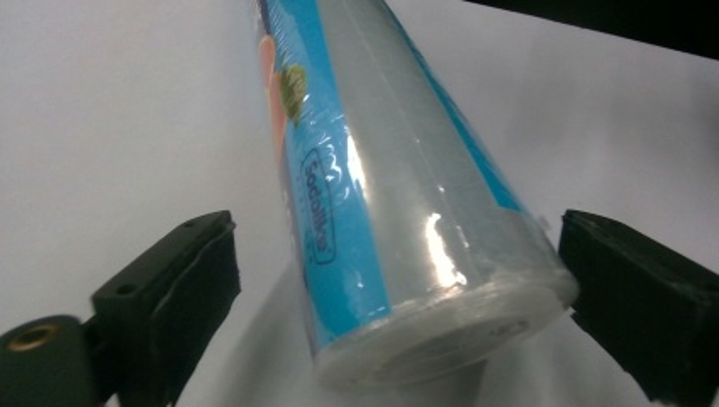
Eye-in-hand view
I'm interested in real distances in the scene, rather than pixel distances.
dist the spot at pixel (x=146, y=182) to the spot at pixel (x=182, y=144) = 2.4 centimetres
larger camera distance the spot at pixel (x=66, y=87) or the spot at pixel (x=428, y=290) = the spot at pixel (x=66, y=87)
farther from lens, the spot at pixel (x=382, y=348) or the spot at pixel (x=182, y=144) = the spot at pixel (x=182, y=144)
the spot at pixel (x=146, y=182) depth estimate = 14.7 centimetres
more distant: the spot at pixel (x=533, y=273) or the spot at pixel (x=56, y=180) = the spot at pixel (x=56, y=180)
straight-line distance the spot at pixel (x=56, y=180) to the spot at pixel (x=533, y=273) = 17.2 centimetres
